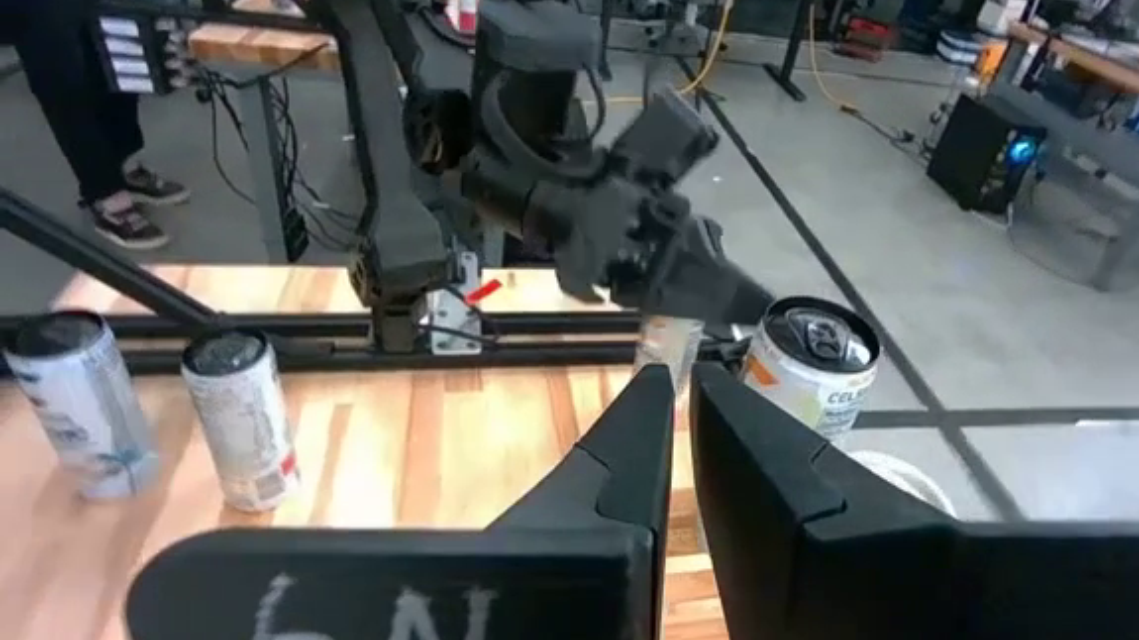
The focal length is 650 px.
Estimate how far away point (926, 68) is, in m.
5.409
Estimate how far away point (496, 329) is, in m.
0.723
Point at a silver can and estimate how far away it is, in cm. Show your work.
Pixel: (813, 357)
Edges: (762, 323), (864, 392)
Size in the image = √((864 − 762)² + (392 − 323)²) = 123 px
Real size ≈ 5.3 cm
Distance = focal length × real size ÷ size in the image = 650 × 5.3 ÷ 123 = 28.0 cm
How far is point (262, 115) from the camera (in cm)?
150.4
